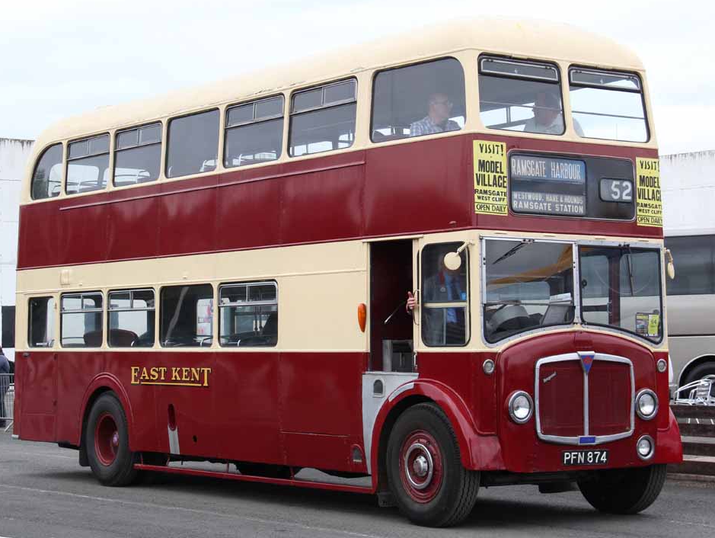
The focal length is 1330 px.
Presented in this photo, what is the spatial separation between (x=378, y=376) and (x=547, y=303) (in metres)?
1.83

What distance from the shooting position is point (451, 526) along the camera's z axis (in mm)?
11868

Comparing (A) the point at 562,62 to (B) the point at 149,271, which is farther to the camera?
(B) the point at 149,271

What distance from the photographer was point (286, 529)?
12.0 metres

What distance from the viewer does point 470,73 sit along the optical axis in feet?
39.5

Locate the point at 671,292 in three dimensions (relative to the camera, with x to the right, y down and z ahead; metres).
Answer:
(6.30, 0.47, 26.75)

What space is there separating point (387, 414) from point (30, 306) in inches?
296

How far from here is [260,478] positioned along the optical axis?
14.3 m

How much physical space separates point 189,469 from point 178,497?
553mm

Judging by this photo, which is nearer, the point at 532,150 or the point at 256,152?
the point at 532,150

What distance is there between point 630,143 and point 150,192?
245 inches

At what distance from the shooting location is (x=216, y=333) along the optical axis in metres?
15.2

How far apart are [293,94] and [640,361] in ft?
15.3

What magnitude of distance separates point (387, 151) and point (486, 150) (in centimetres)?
123

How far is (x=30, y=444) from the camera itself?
2399cm

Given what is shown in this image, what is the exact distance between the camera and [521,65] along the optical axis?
12333 millimetres

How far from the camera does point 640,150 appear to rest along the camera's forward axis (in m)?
12.8

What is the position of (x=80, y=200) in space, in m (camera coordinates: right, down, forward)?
(-3.63, -0.89, 17.49)

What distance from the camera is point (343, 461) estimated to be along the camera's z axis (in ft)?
43.3

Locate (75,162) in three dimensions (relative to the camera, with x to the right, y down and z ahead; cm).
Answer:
(-375, -141, 1774)

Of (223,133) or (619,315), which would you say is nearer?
(619,315)
